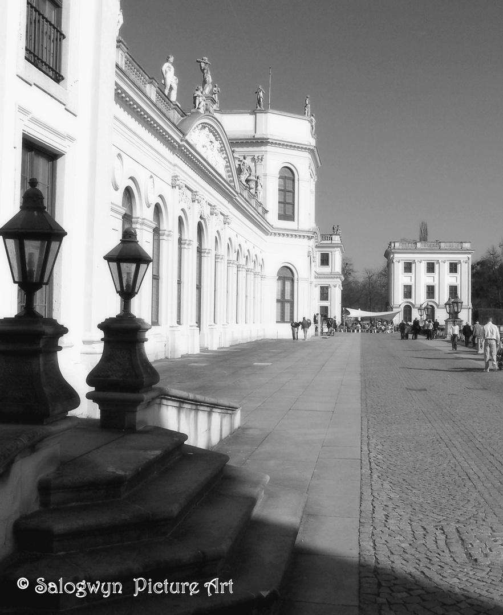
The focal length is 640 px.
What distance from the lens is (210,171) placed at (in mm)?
26875

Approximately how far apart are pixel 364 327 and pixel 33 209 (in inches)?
3002

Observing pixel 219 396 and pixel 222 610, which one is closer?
pixel 222 610

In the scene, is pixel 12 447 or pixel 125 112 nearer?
pixel 12 447

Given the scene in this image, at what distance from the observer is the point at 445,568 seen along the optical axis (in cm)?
458

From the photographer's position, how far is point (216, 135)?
2827cm

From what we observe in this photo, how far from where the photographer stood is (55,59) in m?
10.0

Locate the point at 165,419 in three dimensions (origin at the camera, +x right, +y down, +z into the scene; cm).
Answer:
(-91, 119, 680)

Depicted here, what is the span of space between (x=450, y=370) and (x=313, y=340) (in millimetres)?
22116

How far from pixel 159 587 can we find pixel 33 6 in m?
8.64

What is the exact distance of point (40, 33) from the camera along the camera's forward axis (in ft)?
31.6

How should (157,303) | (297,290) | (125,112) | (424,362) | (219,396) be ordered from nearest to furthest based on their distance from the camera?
(219,396)
(125,112)
(157,303)
(424,362)
(297,290)

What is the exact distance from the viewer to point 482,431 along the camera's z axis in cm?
984

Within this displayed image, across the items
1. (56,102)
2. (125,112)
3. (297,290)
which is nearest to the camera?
(56,102)

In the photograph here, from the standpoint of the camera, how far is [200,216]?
2667 centimetres

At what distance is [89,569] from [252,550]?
4.51 ft

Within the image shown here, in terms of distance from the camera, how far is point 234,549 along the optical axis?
4430mm

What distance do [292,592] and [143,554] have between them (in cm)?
108

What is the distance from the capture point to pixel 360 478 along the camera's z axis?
6.98m

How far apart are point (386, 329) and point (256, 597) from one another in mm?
74680

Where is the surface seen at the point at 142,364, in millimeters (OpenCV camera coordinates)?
(-1062, 552, 6266)

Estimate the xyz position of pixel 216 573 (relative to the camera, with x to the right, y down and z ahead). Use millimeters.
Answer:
(-217, 1653, 3996)
